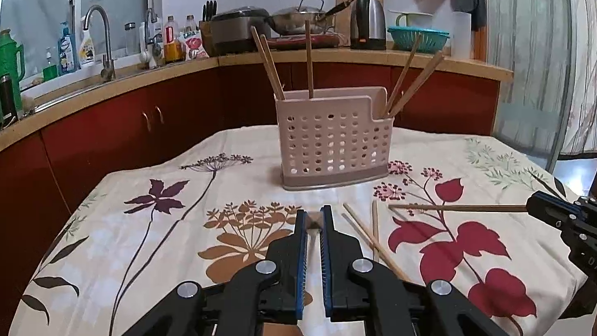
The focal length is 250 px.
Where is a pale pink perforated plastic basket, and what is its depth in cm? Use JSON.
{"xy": [334, 141], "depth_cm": 38.2}
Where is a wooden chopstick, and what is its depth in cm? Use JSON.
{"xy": [424, 76], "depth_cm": 34.4}
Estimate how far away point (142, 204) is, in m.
0.365
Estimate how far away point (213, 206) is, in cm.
36.9
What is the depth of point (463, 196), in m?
0.365
